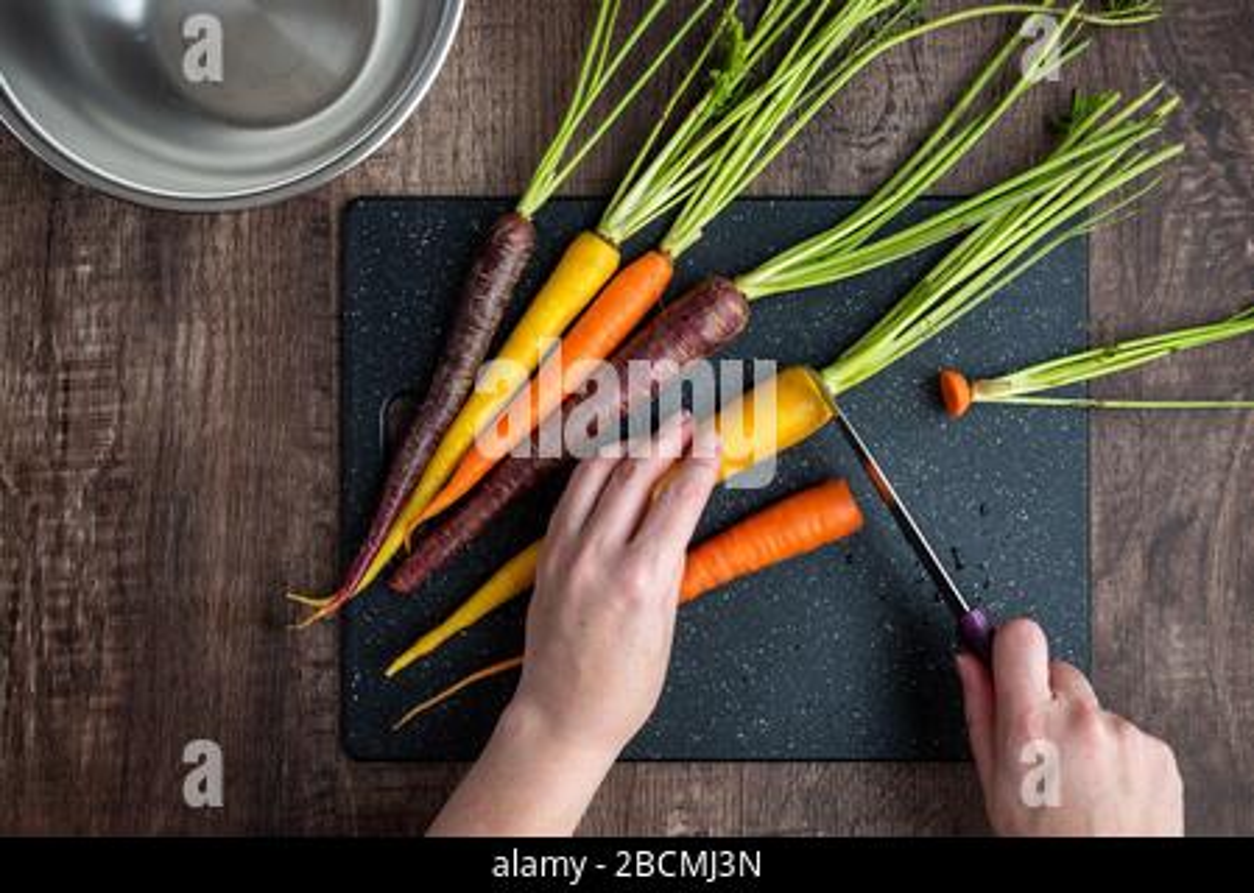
From where the picture was taken, the knife is about 0.980 metres away.
In camera coordinates, the point at (638, 26) has a depth of 0.999 metres.
The purple carrot seen at (445, 389) lies at roughly 0.985 metres from the camera.
